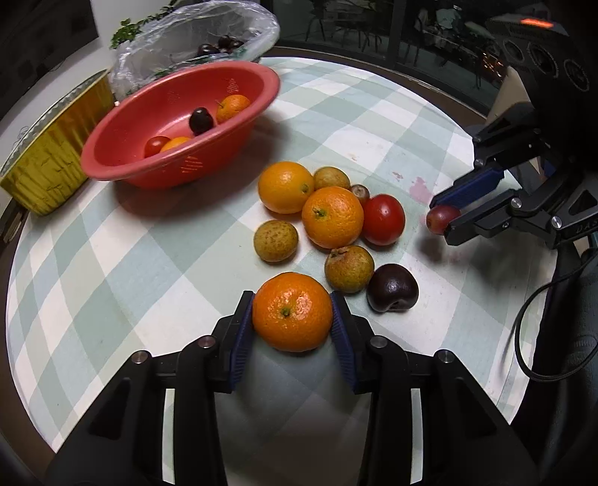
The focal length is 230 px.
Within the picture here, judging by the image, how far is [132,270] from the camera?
0.141 m

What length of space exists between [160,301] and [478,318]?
0.728 ft

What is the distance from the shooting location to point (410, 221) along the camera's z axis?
0.159 m

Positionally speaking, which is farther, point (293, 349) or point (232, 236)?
point (232, 236)

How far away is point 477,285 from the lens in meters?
0.131

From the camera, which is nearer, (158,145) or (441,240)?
(441,240)

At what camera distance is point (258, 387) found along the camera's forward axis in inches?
4.21

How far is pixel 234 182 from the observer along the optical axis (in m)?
0.179

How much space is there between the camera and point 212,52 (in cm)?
26.2

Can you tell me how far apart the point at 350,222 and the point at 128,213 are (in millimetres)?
184

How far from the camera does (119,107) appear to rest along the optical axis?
175 mm

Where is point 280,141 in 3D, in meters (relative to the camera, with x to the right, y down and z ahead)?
(-0.011, -0.094, 0.206)

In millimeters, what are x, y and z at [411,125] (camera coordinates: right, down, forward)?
(147, -140, 229)

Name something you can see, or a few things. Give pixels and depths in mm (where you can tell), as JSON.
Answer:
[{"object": "red bowl", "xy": [157, 176], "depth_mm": 142}, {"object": "dark plum", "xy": [392, 288], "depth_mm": 112}, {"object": "mandarin", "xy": [292, 312], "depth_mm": 95}, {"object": "tomato", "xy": [384, 220], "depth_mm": 130}, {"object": "yellow foil tray", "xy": [49, 161]}]

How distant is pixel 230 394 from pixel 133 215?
6.37 inches

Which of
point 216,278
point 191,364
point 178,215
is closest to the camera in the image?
point 191,364

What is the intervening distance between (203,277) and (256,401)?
0.270ft

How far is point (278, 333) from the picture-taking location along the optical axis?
94 mm
